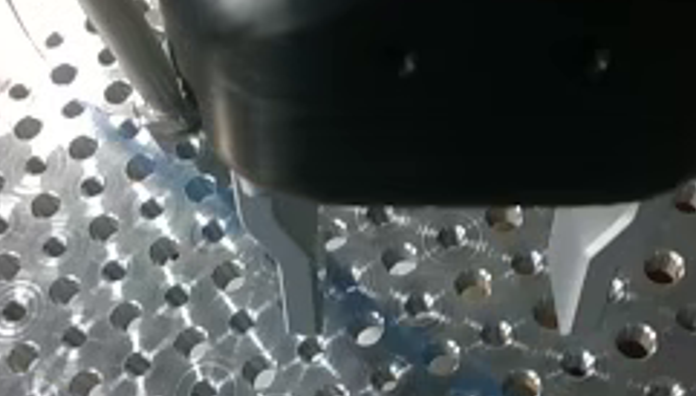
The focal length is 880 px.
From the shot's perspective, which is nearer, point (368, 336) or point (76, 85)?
point (368, 336)

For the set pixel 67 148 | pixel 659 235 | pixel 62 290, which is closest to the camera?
pixel 659 235

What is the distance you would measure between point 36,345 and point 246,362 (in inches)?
2.27

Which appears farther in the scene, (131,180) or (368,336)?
(131,180)

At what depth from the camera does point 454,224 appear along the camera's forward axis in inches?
8.72

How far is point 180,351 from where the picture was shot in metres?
0.22

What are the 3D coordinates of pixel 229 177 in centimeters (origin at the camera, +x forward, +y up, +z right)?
(24.2, 0.5, -3.2)

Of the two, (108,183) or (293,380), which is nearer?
(293,380)

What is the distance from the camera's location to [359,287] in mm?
218

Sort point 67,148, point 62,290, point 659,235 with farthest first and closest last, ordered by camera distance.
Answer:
point 67,148
point 62,290
point 659,235

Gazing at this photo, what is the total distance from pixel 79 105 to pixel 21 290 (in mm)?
59

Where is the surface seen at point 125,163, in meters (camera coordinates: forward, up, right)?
(0.251, 0.009, -0.062)

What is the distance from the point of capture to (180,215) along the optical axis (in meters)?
0.24

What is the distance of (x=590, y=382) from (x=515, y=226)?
0.04 metres

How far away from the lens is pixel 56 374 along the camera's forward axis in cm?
22.3

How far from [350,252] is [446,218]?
26 millimetres

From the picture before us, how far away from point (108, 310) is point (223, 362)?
0.119 feet

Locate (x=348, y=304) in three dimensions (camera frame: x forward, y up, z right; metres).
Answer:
(0.217, -0.027, 0.000)

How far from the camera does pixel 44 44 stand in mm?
279

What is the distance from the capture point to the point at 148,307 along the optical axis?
0.23m

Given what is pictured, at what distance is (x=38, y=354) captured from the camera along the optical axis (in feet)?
0.74

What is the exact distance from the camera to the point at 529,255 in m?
0.21
